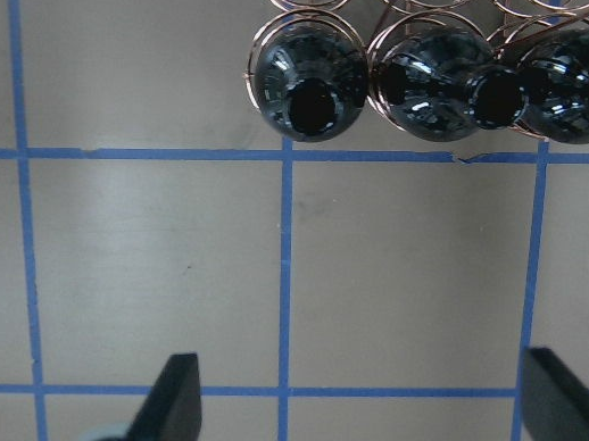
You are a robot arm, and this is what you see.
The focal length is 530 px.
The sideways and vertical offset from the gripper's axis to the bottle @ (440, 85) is 0.057 m to the right and 0.088 m up.
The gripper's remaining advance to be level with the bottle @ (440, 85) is 0.149 m.
